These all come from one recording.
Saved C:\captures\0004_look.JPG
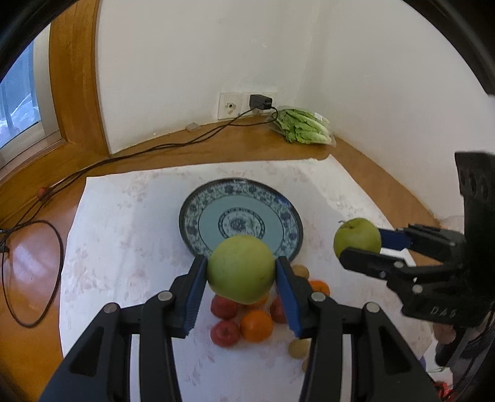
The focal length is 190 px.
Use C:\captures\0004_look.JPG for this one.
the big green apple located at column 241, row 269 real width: 40 mm
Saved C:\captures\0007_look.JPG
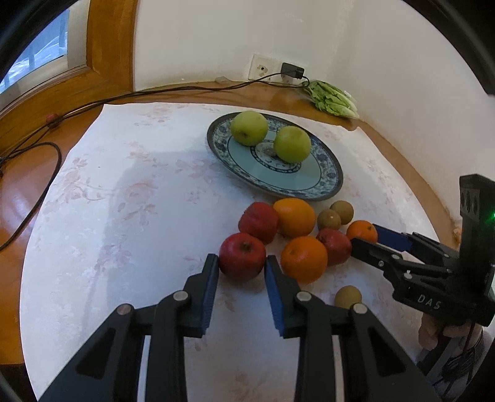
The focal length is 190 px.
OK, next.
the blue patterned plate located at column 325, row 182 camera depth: 213 mm
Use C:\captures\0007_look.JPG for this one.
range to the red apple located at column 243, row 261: 109 mm
